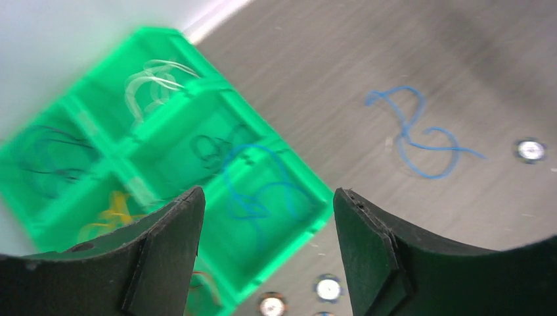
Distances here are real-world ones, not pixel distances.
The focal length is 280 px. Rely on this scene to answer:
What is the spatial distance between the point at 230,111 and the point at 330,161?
0.173 metres

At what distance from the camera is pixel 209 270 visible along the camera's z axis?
0.333 m

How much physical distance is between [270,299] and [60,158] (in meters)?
0.390

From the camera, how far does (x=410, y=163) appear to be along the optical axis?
0.422m

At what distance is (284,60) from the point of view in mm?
459

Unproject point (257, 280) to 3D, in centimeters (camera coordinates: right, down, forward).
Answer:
(-2.5, 14.2, 33.1)

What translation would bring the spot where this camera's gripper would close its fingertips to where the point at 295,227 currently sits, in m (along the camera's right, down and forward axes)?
(0.028, 0.081, 0.262)

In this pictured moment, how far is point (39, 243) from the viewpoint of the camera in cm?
36.9

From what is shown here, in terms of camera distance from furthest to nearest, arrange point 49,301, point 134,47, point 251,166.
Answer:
point 134,47 → point 251,166 → point 49,301

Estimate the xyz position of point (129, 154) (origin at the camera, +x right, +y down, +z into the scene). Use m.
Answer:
(-0.193, -0.005, 0.365)

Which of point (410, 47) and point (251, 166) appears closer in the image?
point (251, 166)

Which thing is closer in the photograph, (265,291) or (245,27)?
(265,291)

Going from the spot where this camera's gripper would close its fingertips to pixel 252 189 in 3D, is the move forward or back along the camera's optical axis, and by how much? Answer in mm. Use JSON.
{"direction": "forward", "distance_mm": 275}

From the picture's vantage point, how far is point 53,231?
1.220 ft

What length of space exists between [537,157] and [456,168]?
0.118m

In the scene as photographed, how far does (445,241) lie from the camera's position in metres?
0.078

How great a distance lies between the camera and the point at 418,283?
66mm

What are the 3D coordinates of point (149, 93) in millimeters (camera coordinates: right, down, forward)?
(-208, -105, 456)

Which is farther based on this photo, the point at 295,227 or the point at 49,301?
the point at 295,227

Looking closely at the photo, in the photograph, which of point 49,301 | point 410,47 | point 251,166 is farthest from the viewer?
point 410,47

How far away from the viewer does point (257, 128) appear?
0.398 metres

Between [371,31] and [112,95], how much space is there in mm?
421

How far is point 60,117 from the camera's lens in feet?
1.283

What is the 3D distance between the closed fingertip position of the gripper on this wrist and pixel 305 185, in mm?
236

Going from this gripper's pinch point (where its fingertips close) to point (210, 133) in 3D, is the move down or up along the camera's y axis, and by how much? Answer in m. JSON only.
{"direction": "up", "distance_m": 0.057}

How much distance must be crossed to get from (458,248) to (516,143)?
1.540 feet

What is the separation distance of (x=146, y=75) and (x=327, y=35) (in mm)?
297
